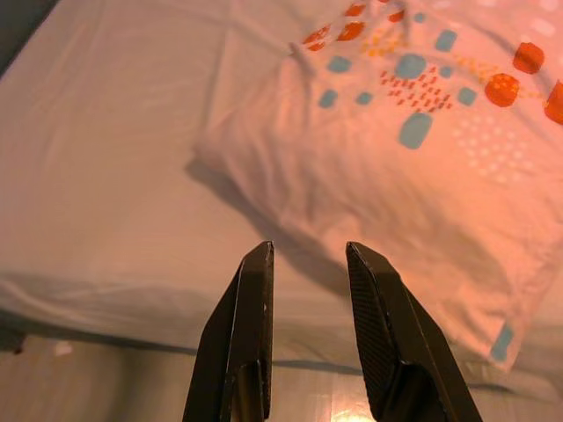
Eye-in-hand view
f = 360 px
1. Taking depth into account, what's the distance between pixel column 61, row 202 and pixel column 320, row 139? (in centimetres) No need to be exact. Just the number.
38
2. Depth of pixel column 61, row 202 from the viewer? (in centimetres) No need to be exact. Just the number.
49
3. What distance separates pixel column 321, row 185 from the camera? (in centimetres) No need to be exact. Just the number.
34
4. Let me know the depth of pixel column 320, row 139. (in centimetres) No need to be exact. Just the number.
35
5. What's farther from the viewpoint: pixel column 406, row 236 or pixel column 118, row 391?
pixel column 118, row 391
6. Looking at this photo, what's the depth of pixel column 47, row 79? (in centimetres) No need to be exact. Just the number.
63
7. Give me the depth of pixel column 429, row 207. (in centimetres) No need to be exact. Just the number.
31
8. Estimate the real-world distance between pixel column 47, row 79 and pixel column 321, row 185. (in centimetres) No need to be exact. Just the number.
58
